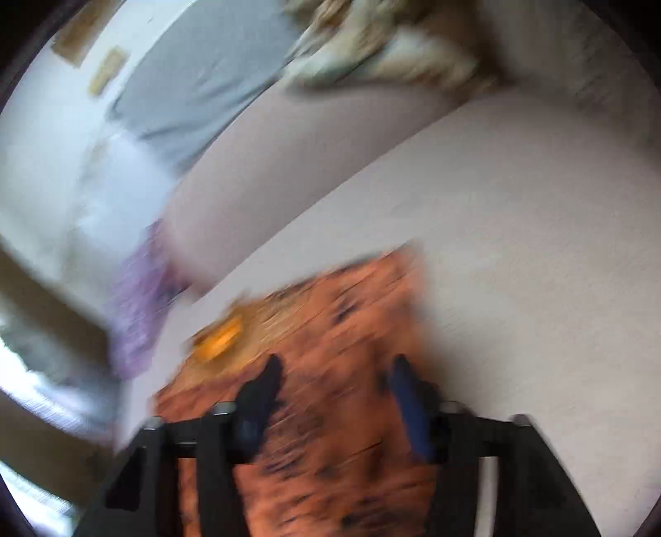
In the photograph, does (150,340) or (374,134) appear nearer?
(374,134)

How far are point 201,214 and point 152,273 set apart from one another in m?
0.286

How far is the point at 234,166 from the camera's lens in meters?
0.369

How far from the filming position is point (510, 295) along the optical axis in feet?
0.485

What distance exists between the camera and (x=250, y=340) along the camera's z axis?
275mm

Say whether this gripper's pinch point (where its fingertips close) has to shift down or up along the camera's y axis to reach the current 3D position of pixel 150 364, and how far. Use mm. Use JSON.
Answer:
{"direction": "down", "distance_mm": 176}

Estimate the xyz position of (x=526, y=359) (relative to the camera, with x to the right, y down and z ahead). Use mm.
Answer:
(119, 43, 121)

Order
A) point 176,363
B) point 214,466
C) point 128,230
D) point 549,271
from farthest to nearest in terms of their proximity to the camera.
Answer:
point 128,230 → point 176,363 → point 549,271 → point 214,466

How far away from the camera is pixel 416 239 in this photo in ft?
0.773

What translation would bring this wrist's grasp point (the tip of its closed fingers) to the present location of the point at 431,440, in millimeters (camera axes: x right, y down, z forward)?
(30, 12, -62)

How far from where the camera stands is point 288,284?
1.117 ft

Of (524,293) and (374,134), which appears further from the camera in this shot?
(374,134)

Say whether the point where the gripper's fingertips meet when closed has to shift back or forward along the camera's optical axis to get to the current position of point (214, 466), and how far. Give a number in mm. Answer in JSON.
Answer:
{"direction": "back", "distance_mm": 78}

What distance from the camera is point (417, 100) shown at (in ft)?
0.872

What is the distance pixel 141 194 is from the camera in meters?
0.607

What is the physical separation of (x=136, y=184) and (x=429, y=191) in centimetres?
84.0

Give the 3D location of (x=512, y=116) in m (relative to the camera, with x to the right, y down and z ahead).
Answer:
(0.244, -0.238, 0.221)

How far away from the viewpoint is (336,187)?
0.361 m

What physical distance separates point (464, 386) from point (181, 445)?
0.514 feet

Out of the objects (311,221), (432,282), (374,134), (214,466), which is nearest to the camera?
(214,466)

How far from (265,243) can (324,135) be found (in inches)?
8.34

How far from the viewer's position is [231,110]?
0.379 meters

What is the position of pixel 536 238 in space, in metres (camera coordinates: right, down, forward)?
(0.157, -0.040, 0.150)

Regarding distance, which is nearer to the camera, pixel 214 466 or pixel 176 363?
pixel 214 466

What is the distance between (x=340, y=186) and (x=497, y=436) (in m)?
0.365

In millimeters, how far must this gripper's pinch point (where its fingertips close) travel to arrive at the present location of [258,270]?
349

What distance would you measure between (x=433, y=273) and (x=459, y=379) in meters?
0.094
